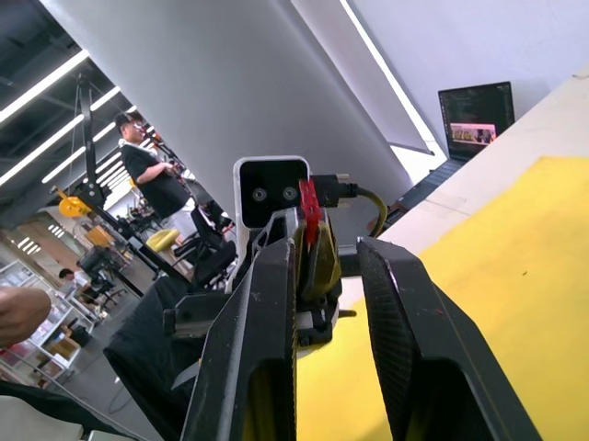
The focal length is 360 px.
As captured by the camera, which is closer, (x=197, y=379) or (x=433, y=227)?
(x=197, y=379)

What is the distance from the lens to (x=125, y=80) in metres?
1.046

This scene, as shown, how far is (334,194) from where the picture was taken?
231mm

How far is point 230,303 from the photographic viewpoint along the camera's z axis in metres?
0.069

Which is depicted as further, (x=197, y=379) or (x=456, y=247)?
(x=456, y=247)

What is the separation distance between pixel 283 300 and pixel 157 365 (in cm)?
107.1

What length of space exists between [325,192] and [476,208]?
1.354ft

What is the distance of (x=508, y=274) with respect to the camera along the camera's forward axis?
38.8 centimetres

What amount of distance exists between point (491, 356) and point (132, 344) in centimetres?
109.8

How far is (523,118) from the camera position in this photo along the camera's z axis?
681mm

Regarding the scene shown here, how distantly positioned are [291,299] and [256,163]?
16.1 centimetres

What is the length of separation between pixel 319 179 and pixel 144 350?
969 mm

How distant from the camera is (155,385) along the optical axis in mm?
943

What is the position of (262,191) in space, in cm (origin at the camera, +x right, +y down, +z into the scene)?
(-1.9, -1.5, 22.0)

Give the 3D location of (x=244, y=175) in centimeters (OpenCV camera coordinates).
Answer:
(-3.0, -2.5, 21.8)

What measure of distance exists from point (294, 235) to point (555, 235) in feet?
1.320

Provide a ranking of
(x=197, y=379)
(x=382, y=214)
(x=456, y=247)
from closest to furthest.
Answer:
(x=197, y=379)
(x=382, y=214)
(x=456, y=247)

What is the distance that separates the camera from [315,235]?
106 millimetres

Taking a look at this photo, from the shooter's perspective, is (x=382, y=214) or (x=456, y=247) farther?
(x=456, y=247)

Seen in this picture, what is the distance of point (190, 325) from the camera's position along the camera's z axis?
0.523 ft

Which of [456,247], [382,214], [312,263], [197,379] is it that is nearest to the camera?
[197,379]

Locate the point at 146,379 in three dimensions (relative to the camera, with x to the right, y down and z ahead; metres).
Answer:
(-0.390, 0.431, 0.940)

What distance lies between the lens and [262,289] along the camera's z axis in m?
0.069
